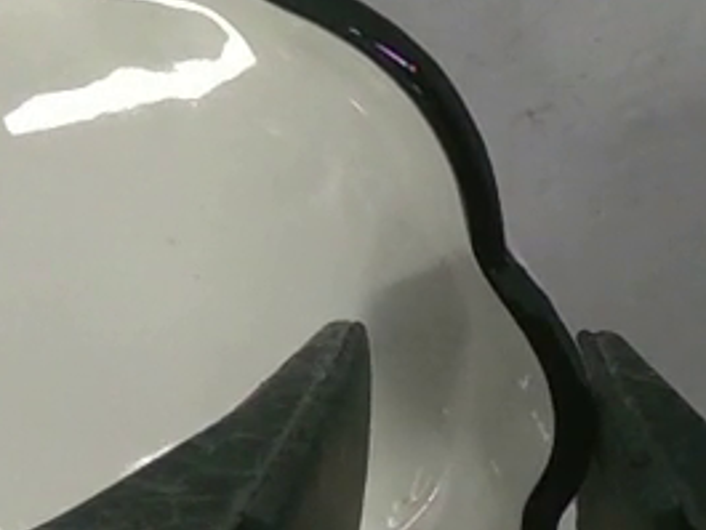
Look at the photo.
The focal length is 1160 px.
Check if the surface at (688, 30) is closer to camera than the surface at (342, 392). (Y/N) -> N.
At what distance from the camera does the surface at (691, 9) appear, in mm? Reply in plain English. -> Roughly 145 mm.
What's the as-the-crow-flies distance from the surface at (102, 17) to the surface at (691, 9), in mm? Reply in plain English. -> It's about 76 mm.
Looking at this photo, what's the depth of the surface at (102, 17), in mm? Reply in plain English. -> Close to 151 mm.
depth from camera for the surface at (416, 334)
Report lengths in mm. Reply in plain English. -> It's about 156 mm away.
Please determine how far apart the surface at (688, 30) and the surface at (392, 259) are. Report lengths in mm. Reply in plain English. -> Roughly 49 mm.
